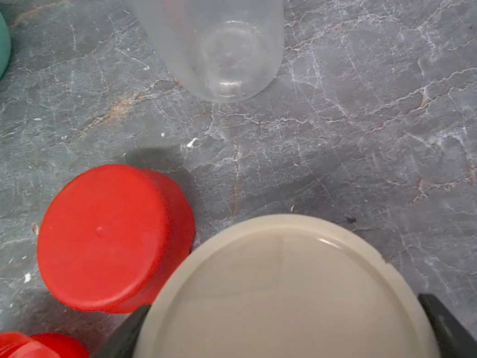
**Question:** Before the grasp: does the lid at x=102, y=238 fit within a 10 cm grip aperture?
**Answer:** yes

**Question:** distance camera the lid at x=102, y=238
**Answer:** Close to 6 in.

